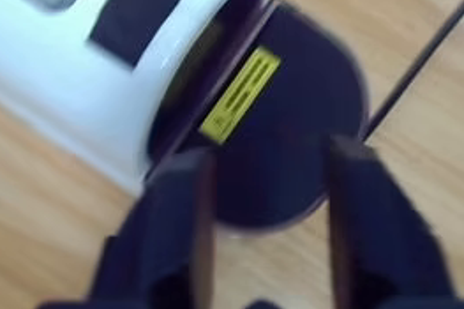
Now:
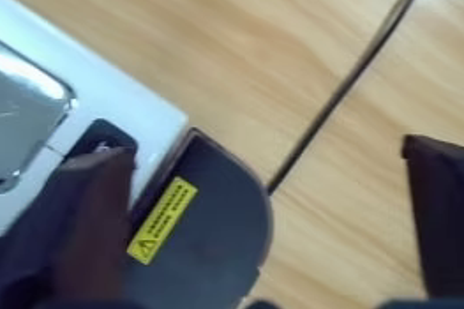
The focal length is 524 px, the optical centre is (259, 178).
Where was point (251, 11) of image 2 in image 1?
out of view
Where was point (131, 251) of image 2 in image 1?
[204, 129]
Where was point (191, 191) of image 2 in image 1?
[273, 64]
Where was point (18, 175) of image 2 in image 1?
out of view
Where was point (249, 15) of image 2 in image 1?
out of view
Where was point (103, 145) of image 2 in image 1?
out of view
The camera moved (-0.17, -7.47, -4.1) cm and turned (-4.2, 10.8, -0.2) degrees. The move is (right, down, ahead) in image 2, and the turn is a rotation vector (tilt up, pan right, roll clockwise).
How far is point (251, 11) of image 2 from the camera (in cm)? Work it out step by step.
Match in image 1: out of view, so can't triangulate
Depth by eye ≈ 46.6 cm
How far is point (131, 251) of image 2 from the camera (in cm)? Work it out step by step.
Match in image 1: (204, 129)
Lens distortion: small
Corrected for the turn = (204, 129) rotated by (4.2, -10.8, 0.2) degrees = (100, 87)
Shift in y = 87 - 251 = -164 px
Pixels from centre = 87 - 178 = -91 px
Depth = (focal length * move down - pixels from centre * move ahead) / shift = (524 * (-7.47) - (-91) * (-4.1)) / (-164) = (-3914.28 - 373.1) / (-164) = -4287.38 / (-164) = 26.1 cm
